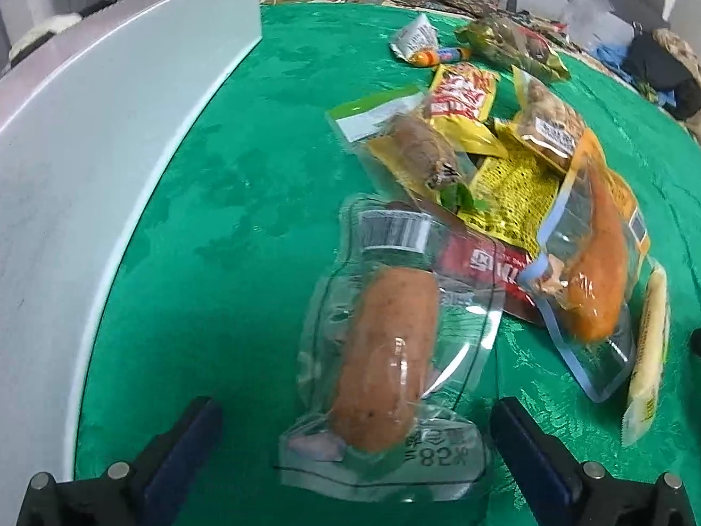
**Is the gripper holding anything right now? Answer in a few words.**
Nothing; its fingers are open

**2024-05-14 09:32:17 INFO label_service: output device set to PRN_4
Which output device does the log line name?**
The output device in the log line is PRN_4.

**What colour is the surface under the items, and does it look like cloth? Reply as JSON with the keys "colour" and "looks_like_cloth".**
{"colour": "green", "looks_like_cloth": true}

**What does the sausage pack at (382,361) measure across in millimeters? Just the number.**
72

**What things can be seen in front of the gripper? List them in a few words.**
Sausage packs, colourful snack packets, green cloth

**I'm trying to tell which is farther from the camera, the sausage pack at (382,361) or the green bedspread at (254,180).**
green bedspread

